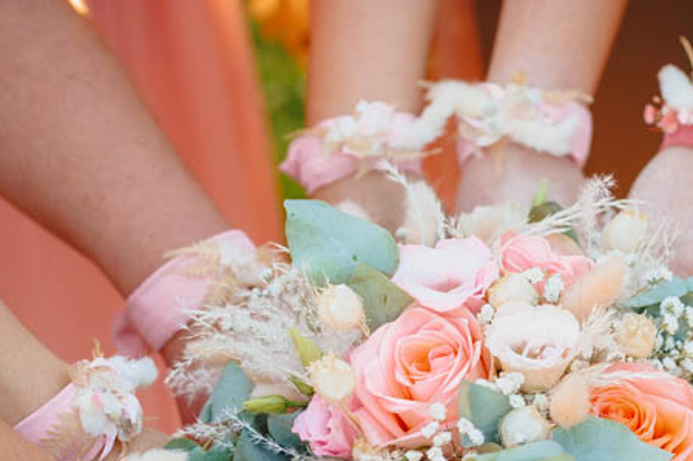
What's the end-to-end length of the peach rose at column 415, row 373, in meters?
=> 0.062
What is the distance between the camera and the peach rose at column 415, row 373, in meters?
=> 0.634
